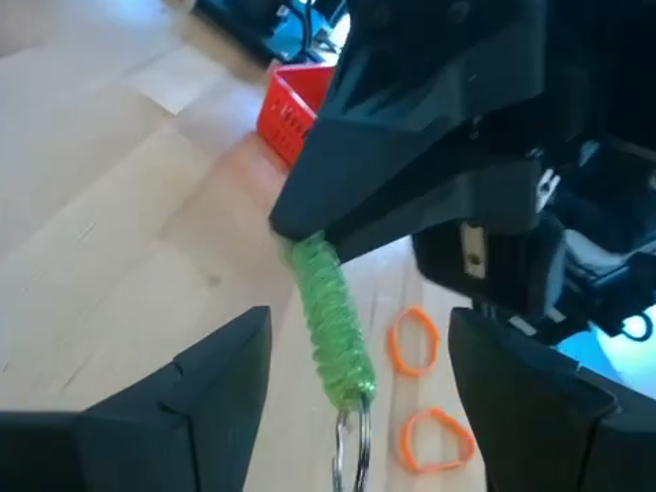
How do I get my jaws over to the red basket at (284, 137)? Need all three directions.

left: 4.0 cm / up: 1.7 cm / forward: 29.2 cm

